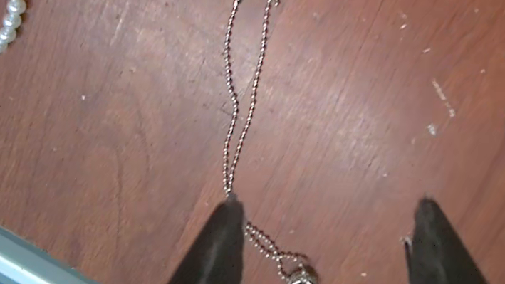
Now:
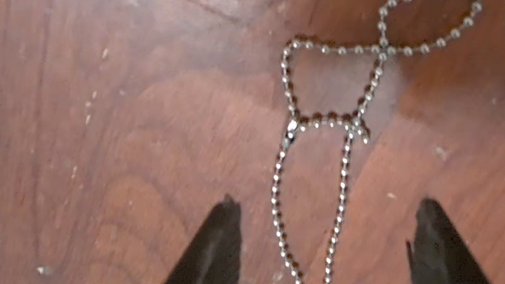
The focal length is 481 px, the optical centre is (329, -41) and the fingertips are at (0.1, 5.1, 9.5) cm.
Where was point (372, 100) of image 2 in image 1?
out of view
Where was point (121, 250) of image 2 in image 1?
[134, 82]
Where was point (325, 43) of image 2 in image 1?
out of view
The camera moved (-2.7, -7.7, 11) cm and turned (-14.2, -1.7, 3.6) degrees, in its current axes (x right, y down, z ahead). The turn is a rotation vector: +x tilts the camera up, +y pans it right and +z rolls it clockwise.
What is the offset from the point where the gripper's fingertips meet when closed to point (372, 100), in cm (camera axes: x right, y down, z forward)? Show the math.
Match in image 1: out of view, so can't triangulate
Estimated depth ~ 11.4 cm
Right of the camera ~ 1.0 cm
Down from the camera ~ 3.1 cm
Offset = (right, down, depth) - fingertips = (1.0, 3.1, 11.4) - (0.1, 5.1, 9.5) = (0.9, -2.0, 1.9) cm
Would the fingertips close on that exact spot? no
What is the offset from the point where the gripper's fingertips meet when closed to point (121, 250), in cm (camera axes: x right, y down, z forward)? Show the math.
Match in image 1: (134, 82)
Lens distortion: small
With the camera's turn undone = (134, 82) rotated by (14.2, 1.7, -3.6) degrees = (161, -29)
Parallax in y = -29 - 250 = -279 px
Pixels from centre = -29 - (-41) = 12 px
Depth = (focal length * move down - pixels from centre * move ahead) / parallax = (481 * (-7.7) - 12 * 11) / (-279) = (-3703.7 - 132) / (-279) = -3835.7 / (-279) = 13.7 cm
Right of the camera ~ -5.9 cm
Down from the camera ~ 7.8 cm
Offset = (right, down, depth) - fingertips = (-5.9, 7.8, 13.7) - (0.1, 5.1, 9.5) = (-6.0, 2.7, 4.2) cm
Would the fingertips close on that exact spot? no
